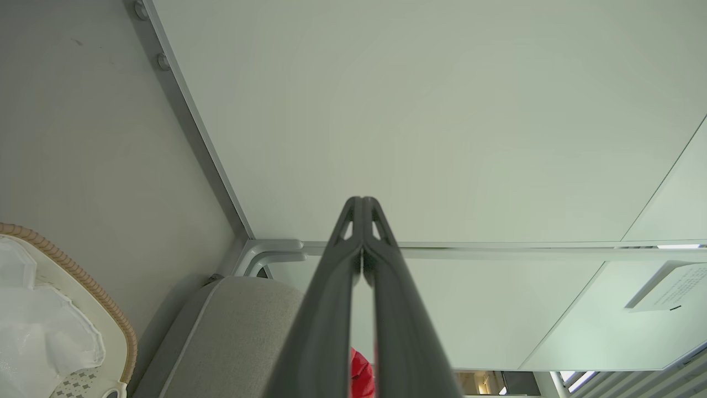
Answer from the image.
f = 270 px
I want to know how far pixel (220, 26) is from the camera. I need it in m. Roughly is fine.
0.51 meters.

How far does pixel (470, 284) sit from pixel (175, 282)? I need it in m. Roughly is fine.
0.90 meters.

Depth estimate for pixel (290, 113), please. I need it in m. Roughly is fine.
0.61 meters.

Next: pixel (456, 211) or pixel (167, 261), which is closer to the camera?
Pixel (167, 261).

